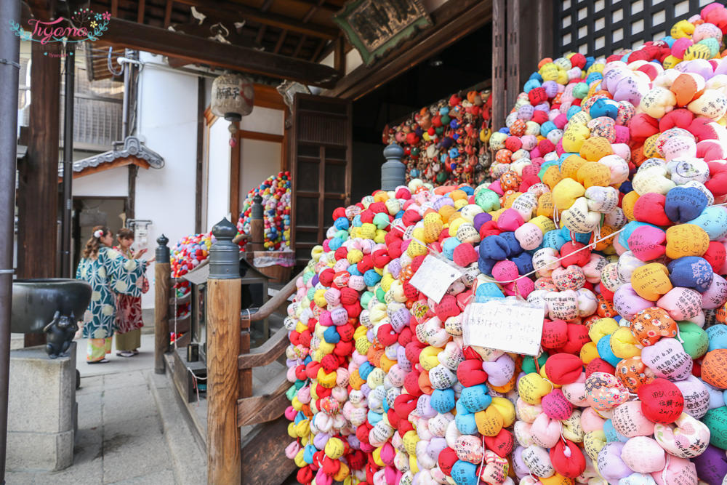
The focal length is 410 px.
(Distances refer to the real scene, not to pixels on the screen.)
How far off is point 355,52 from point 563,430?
15.2 ft

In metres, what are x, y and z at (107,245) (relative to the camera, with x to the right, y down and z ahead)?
(-3.00, 0.03, 4.77)

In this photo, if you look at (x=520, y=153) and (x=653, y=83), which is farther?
(x=520, y=153)

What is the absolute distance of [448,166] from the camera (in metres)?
3.54

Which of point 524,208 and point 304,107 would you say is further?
point 304,107

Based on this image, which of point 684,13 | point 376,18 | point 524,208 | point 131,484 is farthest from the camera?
point 376,18

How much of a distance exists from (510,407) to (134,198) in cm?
803

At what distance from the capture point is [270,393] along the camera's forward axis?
1.96 metres

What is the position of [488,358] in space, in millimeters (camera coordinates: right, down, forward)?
(304, 282, 993)

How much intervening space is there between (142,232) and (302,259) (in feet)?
14.2

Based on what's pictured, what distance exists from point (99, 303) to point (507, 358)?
4793mm

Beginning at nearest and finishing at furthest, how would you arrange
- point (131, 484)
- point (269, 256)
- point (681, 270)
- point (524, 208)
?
1. point (681, 270)
2. point (524, 208)
3. point (131, 484)
4. point (269, 256)

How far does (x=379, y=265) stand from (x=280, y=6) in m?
3.86

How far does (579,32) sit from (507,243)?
148 cm

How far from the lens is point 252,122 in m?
7.30

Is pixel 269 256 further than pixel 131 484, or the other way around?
pixel 269 256

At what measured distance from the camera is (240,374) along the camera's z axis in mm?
1958

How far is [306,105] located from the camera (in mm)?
4680

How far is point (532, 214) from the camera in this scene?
114 cm

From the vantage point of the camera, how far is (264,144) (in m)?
7.52

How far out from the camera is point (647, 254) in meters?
0.76

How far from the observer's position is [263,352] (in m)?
1.99

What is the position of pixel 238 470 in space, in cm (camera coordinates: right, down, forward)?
(-60, 109, 194)
